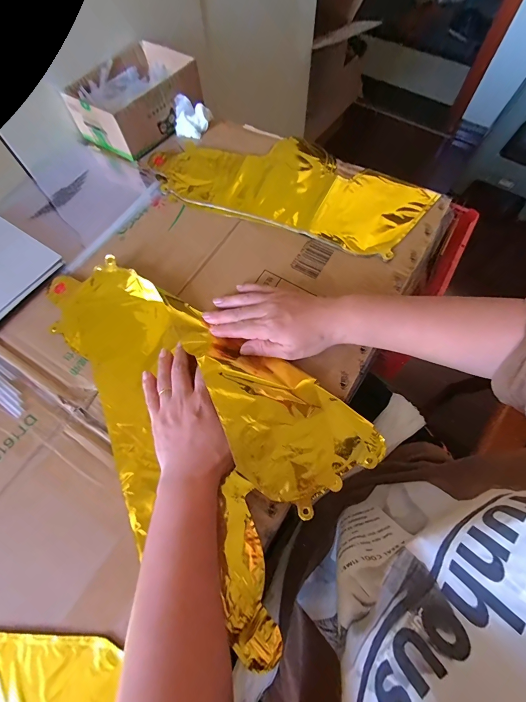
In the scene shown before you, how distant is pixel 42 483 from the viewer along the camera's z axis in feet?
1.063

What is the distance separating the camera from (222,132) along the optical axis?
1.804ft

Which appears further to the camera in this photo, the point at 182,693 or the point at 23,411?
the point at 23,411

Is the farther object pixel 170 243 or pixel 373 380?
pixel 373 380

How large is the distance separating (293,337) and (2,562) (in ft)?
1.149

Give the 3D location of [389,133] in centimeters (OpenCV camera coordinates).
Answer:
(68.4, -117.7, 171.0)

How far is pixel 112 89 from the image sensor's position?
1.741 feet

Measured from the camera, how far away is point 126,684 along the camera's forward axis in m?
0.202

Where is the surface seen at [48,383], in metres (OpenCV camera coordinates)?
(-0.250, 0.038, 0.368)

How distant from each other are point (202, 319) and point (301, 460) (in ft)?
0.663

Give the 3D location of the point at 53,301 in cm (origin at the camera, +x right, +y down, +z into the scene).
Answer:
(-27.1, -6.5, 40.8)

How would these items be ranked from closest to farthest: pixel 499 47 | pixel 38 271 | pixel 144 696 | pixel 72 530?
pixel 144 696, pixel 72 530, pixel 38 271, pixel 499 47

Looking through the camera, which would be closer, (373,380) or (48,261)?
(48,261)

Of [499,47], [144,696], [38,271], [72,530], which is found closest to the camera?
[144,696]

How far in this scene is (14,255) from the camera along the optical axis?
0.426 meters

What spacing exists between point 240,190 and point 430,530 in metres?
0.488

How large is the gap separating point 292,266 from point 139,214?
9.76 inches

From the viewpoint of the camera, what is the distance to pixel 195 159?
504 mm

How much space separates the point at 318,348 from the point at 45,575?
1.113ft

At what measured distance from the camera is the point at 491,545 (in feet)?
0.657

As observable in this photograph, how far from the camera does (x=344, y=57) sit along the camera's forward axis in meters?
1.369

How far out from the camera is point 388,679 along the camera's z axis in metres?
0.176

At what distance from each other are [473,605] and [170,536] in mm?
210
